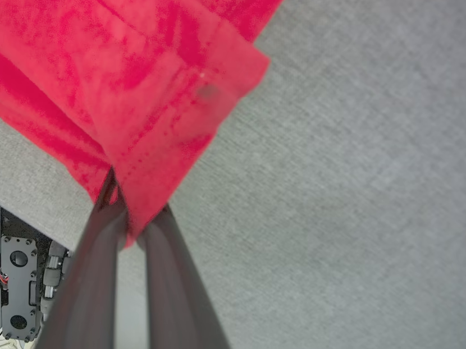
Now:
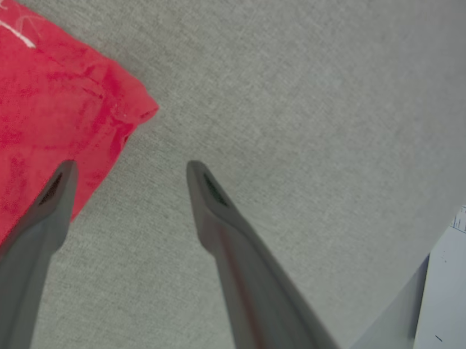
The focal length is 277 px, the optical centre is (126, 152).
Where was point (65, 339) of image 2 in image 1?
[300, 112]
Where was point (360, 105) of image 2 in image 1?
out of view
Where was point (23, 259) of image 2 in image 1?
on the gripper
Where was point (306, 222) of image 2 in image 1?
out of view
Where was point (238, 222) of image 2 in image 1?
on the gripper
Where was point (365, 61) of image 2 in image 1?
out of view
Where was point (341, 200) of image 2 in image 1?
out of view
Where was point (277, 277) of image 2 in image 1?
on the gripper
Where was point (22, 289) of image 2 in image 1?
on the gripper
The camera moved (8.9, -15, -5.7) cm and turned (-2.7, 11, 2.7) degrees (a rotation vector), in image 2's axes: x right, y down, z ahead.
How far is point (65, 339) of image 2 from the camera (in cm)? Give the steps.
Match in image 1: (300, 112)
Lens distortion: small
With the camera's turn undone = (300, 112) rotated by (2.7, -11, -2.7) degrees = (232, 97)
Disparity in y = 97 - 339 = -242 px
Pixels from centre = 97 - 152 = -55 px
Depth = (focal length * move down - pixels from centre * move ahead) / disparity = (277 * (-15) - (-55) * (-5.7)) / (-242) = (-4155 - 313.5) / (-242) = -4468.5 / (-242) = 18.5 cm
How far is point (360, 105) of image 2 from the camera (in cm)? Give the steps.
Match in image 1: out of view, so can't triangulate
Depth by eye ≈ 16.9 cm
